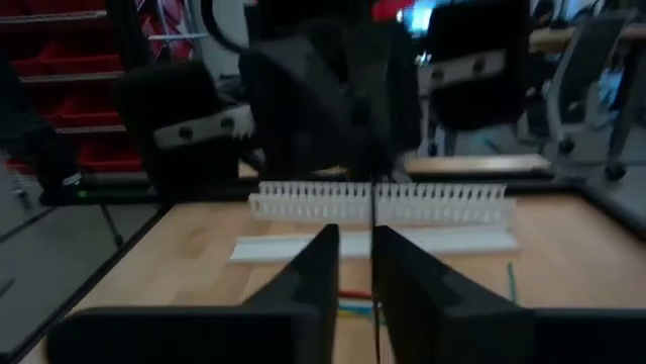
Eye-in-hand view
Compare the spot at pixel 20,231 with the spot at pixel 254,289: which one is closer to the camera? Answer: The spot at pixel 254,289, by the look of it.
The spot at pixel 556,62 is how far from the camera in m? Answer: Roughly 1.93 metres from the viewpoint.
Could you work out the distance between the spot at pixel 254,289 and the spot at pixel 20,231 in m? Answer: Close to 2.72 metres.
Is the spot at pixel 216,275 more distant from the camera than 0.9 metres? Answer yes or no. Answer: No
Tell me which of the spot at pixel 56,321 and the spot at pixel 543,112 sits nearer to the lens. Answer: the spot at pixel 56,321
